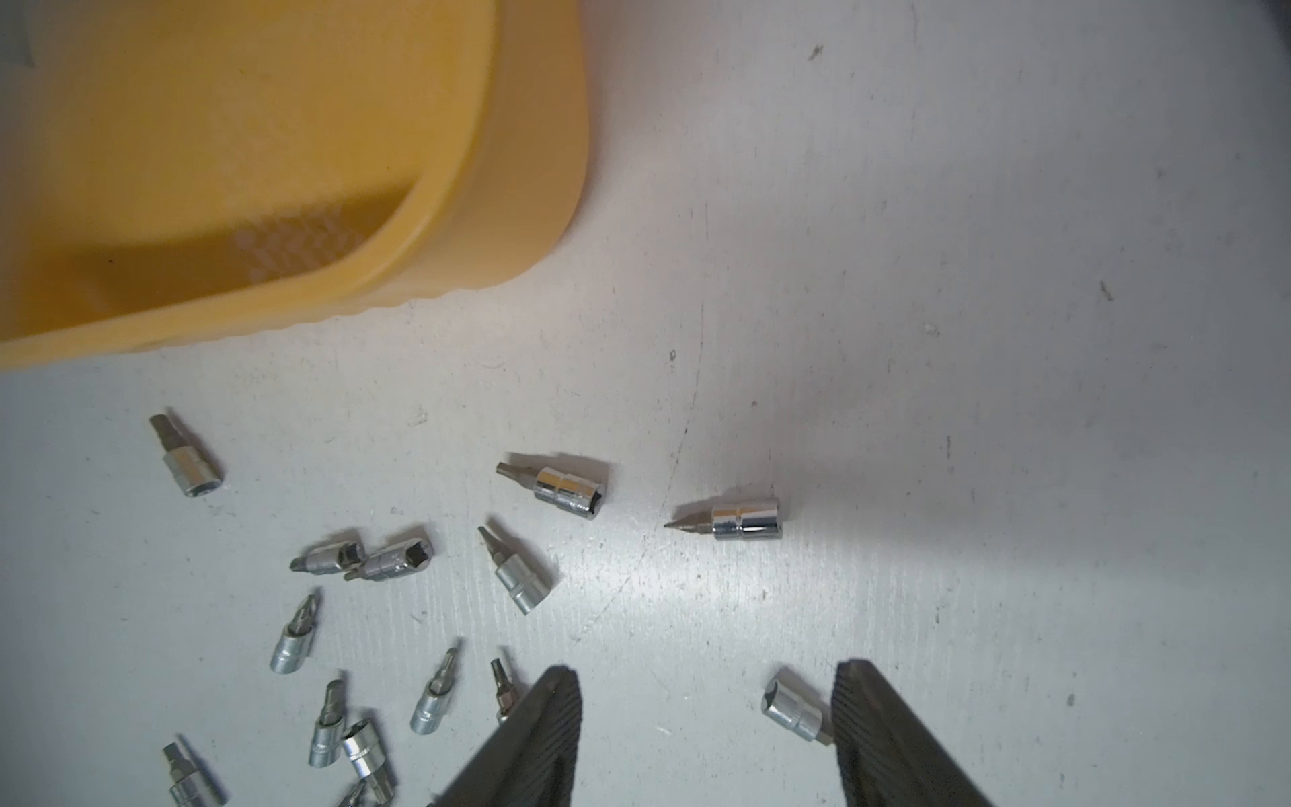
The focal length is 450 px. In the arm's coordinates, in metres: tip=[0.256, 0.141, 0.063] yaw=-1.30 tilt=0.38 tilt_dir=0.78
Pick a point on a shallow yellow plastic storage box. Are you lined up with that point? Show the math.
Shallow yellow plastic storage box: at (266, 163)
Where the gripper would land: (710, 560)
Gap right in the picture ≈ -0.154 m
Gap up in the picture ≈ 0.122 m
Picture right, in the arm's axes = (cos(yaw), sin(yaw)) = (cos(-1.30), sin(-1.30)) = (0.267, -0.964)
Picture up, in the arm's axes = (-sin(yaw), cos(yaw)) = (0.964, 0.267)
Move = gap right × picture right + gap up × picture up = -0.154 × (0.267, -0.964) + 0.122 × (0.964, 0.267) = (0.076, 0.181) m
Target = tip + move = (0.256, 0.141) + (0.076, 0.181) = (0.332, 0.322) m
Length of the move = √(0.076² + 0.181²) = 0.196 m
Lined up (within 0.02 m)? 0.196 ≥ 0.02, so no
